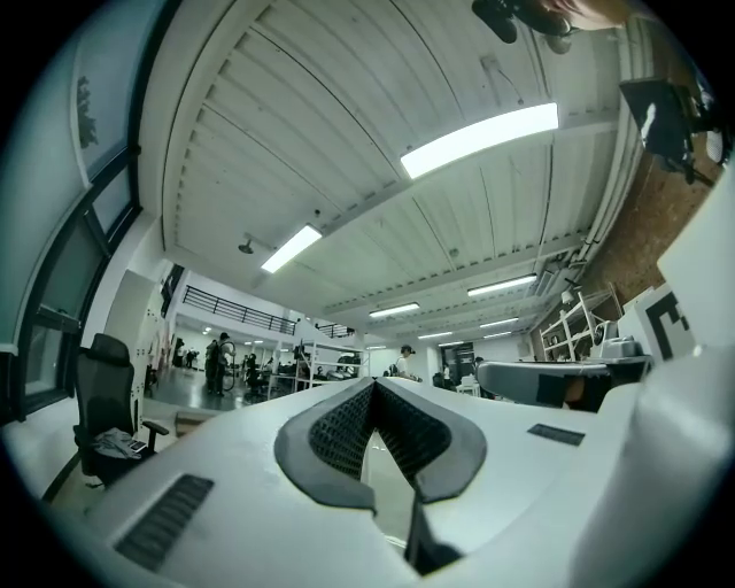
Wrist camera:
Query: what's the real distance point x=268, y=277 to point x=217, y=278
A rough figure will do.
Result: Approx. 1.0 m.
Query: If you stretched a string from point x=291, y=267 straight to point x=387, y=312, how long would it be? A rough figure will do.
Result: Approx. 2.1 m.
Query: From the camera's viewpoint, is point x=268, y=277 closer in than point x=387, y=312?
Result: Yep.
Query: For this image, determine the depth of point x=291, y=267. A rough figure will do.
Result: Approx. 2.8 m.
